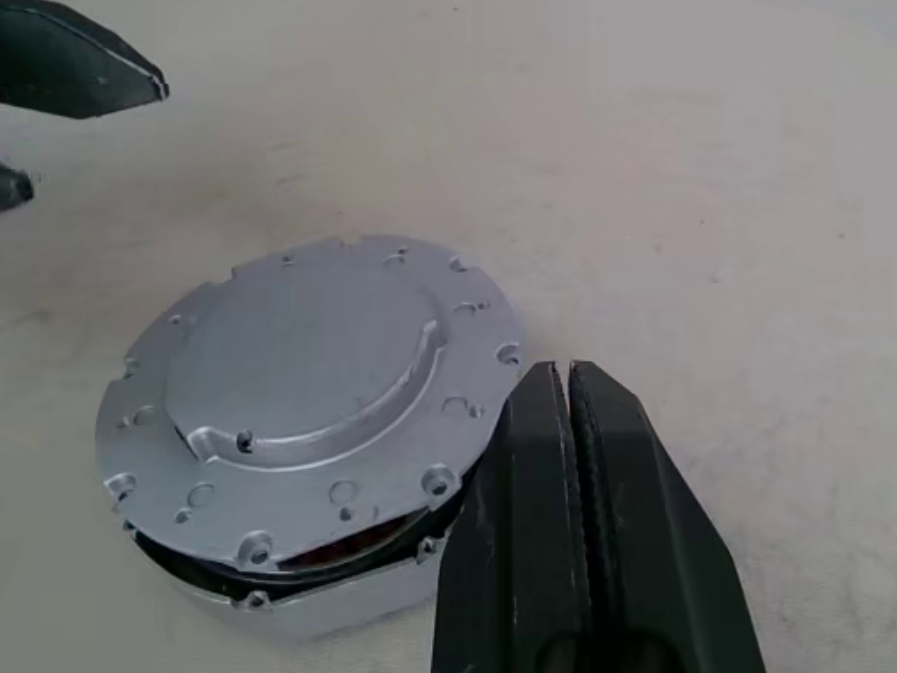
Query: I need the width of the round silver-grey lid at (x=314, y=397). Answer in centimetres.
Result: roughly 8.9cm
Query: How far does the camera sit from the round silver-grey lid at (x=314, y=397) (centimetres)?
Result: roughly 12.5cm
